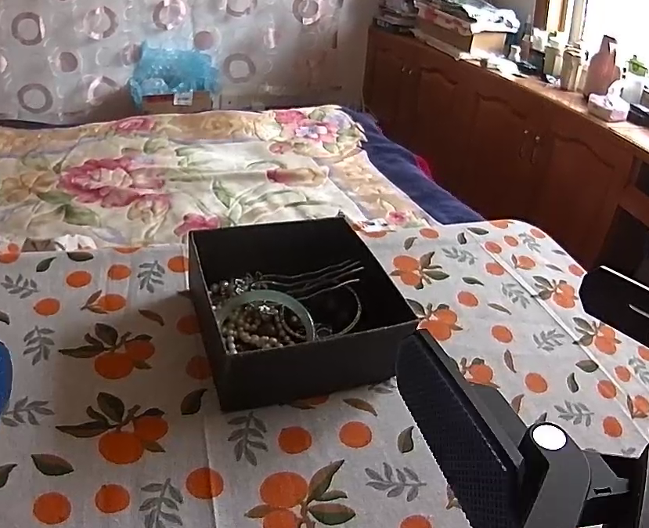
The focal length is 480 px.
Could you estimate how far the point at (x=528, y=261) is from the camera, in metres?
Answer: 0.491 m from the camera.
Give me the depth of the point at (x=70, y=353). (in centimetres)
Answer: It's roughly 29.9 cm from the lens.
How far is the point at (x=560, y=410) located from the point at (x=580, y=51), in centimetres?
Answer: Straight line: 167.6 cm.
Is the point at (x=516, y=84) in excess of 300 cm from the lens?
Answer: No
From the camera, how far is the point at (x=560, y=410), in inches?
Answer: About 13.0 in from the camera.
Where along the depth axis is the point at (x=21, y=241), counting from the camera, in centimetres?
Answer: The depth is 74.3 cm.
